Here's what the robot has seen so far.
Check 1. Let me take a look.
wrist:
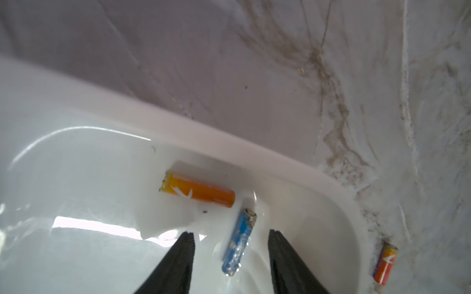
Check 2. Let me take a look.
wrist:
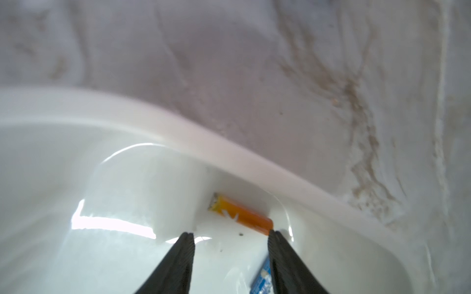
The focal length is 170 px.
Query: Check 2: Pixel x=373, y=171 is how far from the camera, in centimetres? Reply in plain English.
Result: From where the picture was taken, pixel x=373, y=171 is about 13.5 cm away.
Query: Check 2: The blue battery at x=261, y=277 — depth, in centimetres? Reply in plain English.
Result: Seen from the camera, the blue battery at x=261, y=277 lies at a depth of 11.7 cm.
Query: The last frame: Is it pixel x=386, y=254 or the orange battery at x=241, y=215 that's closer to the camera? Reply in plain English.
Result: Between pixel x=386, y=254 and the orange battery at x=241, y=215, the one more in the foreground is the orange battery at x=241, y=215.
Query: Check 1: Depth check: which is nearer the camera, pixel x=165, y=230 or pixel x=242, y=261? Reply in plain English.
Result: Of pixel x=165, y=230 and pixel x=242, y=261, nearest the camera position is pixel x=165, y=230.
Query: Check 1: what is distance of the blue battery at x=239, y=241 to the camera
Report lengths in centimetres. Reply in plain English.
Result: The distance between the lens and the blue battery at x=239, y=241 is 11.4 cm.
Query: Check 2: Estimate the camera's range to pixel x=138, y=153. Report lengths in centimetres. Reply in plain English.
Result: Looking through the camera, pixel x=138, y=153 is about 8.8 cm away.
